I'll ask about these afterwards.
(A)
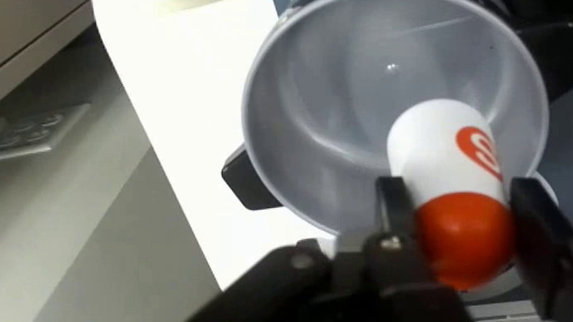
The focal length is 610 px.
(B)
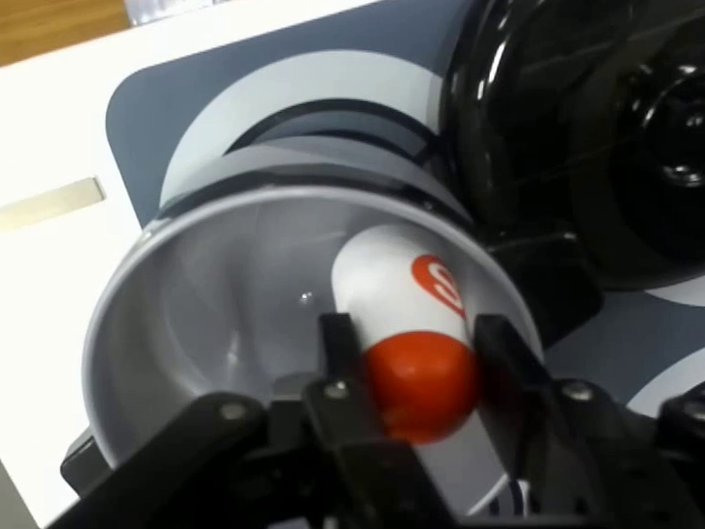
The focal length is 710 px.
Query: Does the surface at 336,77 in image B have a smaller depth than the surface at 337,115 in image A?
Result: yes
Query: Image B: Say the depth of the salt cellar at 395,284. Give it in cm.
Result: 17.3 cm
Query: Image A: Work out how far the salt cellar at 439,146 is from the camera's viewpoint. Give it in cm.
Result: 17.2 cm
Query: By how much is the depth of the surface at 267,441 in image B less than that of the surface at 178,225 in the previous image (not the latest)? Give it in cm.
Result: 72.4 cm
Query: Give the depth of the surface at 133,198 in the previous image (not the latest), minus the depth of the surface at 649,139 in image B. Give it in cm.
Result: 54.6 cm
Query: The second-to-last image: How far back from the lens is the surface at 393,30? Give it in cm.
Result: 28.6 cm
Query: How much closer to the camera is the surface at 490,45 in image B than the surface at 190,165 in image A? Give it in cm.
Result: 16.0 cm
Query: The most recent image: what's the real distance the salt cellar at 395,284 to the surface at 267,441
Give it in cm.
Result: 6.4 cm
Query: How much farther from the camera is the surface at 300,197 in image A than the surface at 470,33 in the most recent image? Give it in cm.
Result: 8.2 cm
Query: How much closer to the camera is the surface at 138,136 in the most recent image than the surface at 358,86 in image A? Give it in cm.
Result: 8.2 cm
